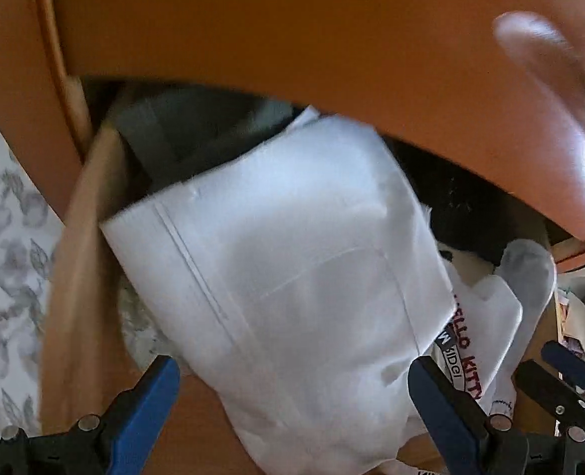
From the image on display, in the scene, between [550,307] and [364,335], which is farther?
[550,307]

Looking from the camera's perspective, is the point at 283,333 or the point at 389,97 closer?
the point at 389,97

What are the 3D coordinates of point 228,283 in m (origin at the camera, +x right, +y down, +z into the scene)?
(-0.028, 0.019, 0.129)

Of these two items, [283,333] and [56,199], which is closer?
[283,333]

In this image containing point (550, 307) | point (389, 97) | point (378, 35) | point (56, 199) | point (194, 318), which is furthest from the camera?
point (550, 307)

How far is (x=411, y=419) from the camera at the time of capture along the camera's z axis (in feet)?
0.549

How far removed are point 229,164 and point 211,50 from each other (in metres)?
0.045

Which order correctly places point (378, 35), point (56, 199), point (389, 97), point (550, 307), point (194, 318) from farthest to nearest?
point (550, 307) → point (56, 199) → point (194, 318) → point (389, 97) → point (378, 35)

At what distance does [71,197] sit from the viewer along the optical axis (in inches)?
5.94

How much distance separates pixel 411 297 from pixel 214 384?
108mm

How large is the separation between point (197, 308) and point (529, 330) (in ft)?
0.913

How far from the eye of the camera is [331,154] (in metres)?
0.141

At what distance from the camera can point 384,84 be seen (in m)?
0.098

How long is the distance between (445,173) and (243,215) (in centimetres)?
21.1

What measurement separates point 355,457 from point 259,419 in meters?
0.067

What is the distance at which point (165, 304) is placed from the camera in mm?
124

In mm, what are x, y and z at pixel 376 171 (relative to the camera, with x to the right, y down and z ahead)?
(45, -36, 159)

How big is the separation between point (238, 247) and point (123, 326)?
7.4cm

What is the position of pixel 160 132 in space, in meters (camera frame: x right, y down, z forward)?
(-0.059, -0.049, 0.125)

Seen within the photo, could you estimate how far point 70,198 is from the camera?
15.2 centimetres

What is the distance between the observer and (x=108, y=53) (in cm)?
8.0

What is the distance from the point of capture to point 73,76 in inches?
3.37

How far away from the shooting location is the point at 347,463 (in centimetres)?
14.4
